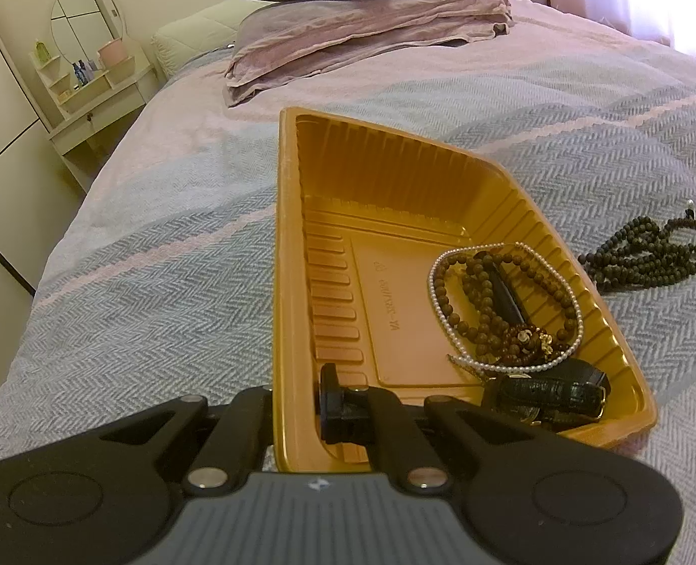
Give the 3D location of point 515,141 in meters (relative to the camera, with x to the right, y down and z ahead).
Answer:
(0.195, -0.160, 0.377)

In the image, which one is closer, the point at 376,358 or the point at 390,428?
the point at 390,428

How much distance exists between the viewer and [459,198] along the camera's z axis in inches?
12.68

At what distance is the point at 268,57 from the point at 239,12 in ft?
3.203

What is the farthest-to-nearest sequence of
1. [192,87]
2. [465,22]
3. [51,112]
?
[51,112] → [192,87] → [465,22]

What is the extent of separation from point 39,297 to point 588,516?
0.670 meters

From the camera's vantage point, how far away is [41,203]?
1.343m

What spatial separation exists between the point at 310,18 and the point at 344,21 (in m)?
0.078

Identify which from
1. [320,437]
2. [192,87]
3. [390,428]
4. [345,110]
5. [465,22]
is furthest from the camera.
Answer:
[192,87]

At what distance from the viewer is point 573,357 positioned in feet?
0.620

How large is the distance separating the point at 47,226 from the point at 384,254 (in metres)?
1.857

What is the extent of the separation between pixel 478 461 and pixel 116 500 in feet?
0.215

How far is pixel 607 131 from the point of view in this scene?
0.350m

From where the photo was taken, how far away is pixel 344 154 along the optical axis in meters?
0.283

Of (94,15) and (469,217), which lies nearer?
(469,217)

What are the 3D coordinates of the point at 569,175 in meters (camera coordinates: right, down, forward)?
(0.228, -0.108, 0.321)

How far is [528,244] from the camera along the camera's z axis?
0.263 metres

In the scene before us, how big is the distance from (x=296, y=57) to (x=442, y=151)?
1.975ft

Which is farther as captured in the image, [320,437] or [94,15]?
[94,15]

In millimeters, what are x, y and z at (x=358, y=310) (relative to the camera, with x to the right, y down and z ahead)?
(6, 17, 222)

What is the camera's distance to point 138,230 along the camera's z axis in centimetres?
45.5

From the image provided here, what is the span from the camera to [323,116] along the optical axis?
260 mm

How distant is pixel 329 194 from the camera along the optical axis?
0.297m
